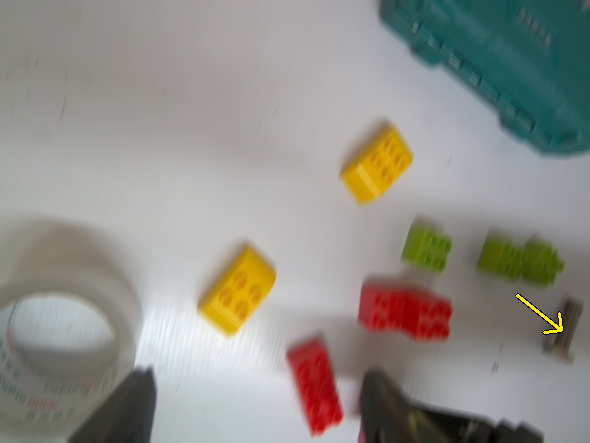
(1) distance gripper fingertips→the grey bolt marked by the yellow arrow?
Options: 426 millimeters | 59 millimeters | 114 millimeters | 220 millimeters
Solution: 426 millimeters
